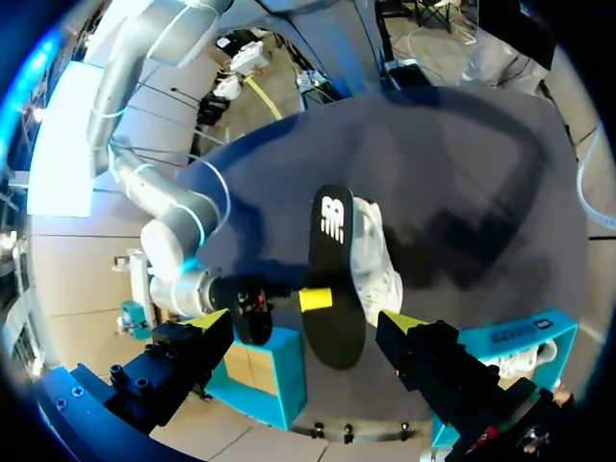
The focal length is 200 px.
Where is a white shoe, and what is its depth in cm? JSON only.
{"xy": [377, 281], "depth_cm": 34.1}
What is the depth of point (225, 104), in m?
1.81
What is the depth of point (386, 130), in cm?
43.7
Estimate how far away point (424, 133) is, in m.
0.39
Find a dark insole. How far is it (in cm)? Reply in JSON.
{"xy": [334, 329], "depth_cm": 25.0}
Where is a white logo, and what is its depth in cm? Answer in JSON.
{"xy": [332, 211], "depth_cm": 26.0}
